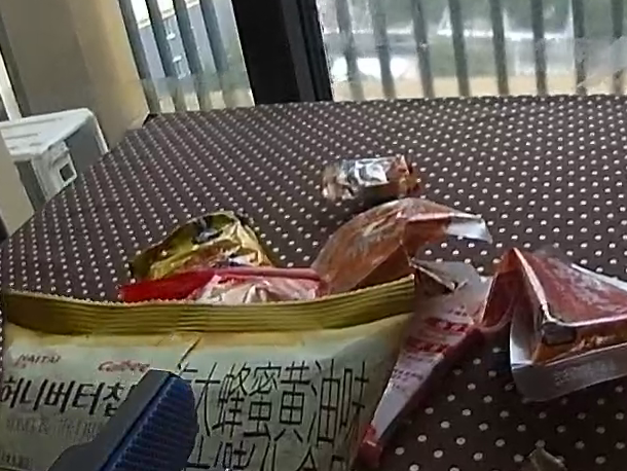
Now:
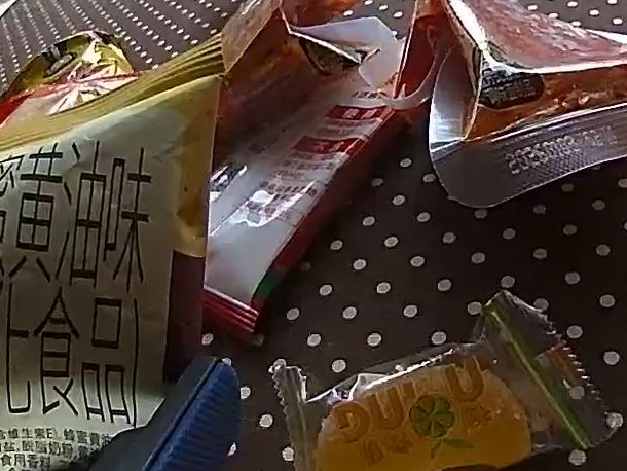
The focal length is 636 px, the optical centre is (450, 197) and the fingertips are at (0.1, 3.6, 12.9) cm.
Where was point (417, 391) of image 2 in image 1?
out of view
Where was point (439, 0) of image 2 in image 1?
[514, 262]
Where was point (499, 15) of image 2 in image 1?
[552, 277]
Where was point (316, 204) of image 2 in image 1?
[421, 385]
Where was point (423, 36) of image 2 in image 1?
[503, 286]
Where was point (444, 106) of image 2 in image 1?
[517, 339]
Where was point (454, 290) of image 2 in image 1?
[506, 446]
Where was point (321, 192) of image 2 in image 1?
[425, 378]
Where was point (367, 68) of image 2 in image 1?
[457, 295]
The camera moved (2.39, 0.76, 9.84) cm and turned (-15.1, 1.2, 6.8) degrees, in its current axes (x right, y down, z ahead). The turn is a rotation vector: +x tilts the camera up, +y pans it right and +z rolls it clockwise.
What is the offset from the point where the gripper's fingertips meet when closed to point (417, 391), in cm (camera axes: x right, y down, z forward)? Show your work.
In image 1: out of view, so can't triangulate
Depth ≈ 11.5 cm
Right of the camera = (x - centre x) * depth / focal length = (417 - 450) * 11.5 / 636 = -0.6 cm
Down from the camera = (y - centre y) * depth / focal length = (391 - 197) * 11.5 / 636 = 3.5 cm
Offset = (right, down, depth) - fingertips = (-0.6, 3.5, 11.5) - (0.1, 3.6, 12.9) = (-0.7, -0.1, -1.4) cm
Would the fingertips close on that exact spot? yes
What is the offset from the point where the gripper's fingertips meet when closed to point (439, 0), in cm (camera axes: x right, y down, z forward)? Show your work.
In image 1: (514, 262)
Lens distortion: too large to triangulate
Depth ≈ 16.1 cm
Right of the camera ≈ -0.3 cm
Down from the camera ≈ -5.2 cm
Offset = (right, down, depth) - fingertips = (-0.3, -5.2, 16.1) - (0.1, 3.6, 12.9) = (-0.4, -8.8, 3.2) cm
Would the fingertips close on that exact spot? no
